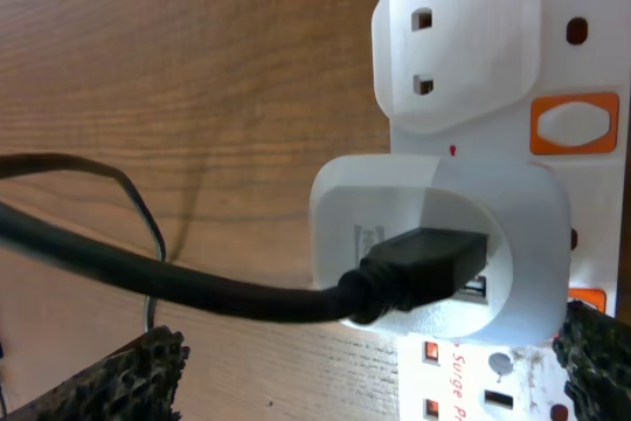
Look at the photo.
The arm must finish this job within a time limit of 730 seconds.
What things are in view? A white power strip with orange switches, two white adapters, black cables, a wooden surface and the dark, textured gripper fingers.
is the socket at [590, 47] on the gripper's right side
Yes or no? yes
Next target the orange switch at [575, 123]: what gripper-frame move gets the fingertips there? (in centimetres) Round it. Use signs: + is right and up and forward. 6, 5, 3
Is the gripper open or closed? It's open
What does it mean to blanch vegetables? Boil briefly, then chill in ice water
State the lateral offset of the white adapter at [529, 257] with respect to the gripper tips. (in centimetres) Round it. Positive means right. 4
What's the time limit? The time limit is 730 seconds.
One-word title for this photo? Charging
